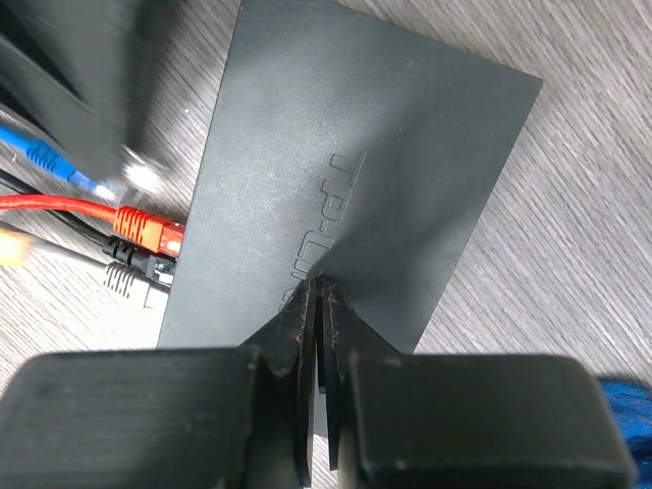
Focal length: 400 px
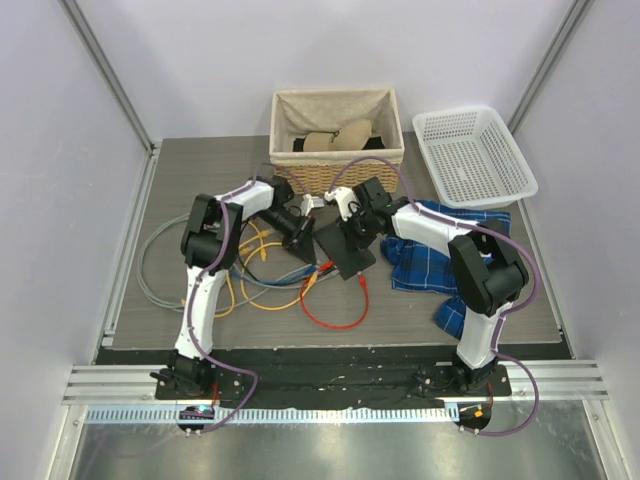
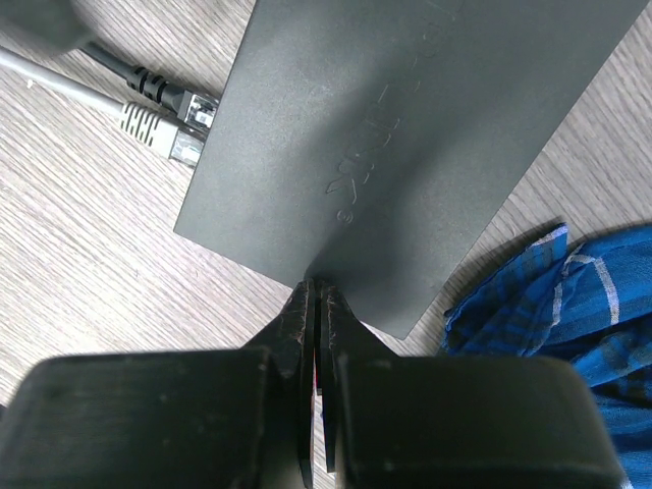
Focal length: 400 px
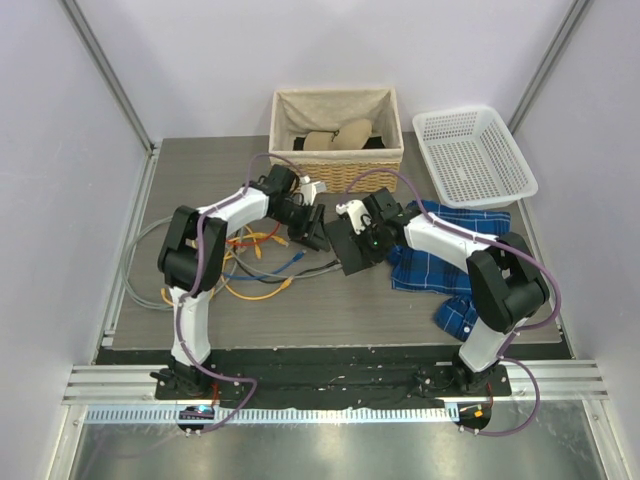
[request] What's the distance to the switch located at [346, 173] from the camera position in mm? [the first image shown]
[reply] 136 mm
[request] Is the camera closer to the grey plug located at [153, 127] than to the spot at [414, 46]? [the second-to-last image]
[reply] no
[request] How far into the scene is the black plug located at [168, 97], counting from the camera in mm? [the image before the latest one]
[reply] 140 mm
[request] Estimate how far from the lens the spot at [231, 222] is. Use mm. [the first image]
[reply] 145 mm
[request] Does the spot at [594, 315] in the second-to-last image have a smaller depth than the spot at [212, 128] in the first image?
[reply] no
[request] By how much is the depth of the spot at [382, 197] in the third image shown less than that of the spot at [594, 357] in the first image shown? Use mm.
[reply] 33 mm
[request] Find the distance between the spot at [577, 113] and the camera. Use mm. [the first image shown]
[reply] 145 mm
